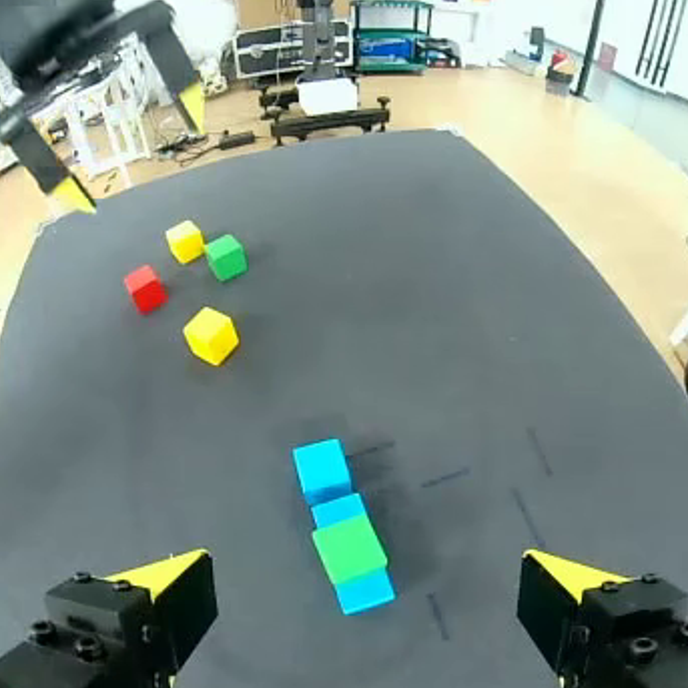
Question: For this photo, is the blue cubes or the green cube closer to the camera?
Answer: The green cube.

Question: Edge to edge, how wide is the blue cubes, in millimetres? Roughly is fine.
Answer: Approx. 31 mm.

